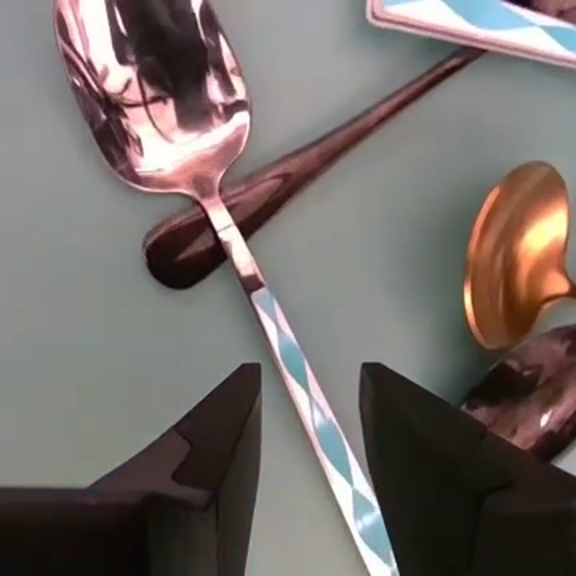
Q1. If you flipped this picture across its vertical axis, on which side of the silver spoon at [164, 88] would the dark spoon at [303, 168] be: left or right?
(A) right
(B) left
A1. (B) left

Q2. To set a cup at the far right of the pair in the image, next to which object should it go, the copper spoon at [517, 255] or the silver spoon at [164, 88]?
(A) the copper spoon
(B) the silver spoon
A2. (A) the copper spoon

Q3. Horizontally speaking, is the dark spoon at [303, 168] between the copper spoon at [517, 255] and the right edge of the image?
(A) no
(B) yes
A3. (A) no

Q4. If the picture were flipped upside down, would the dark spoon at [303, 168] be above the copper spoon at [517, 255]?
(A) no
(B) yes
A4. (A) no

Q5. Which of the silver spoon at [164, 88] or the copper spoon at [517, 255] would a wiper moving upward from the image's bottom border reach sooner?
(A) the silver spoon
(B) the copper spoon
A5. (B) the copper spoon

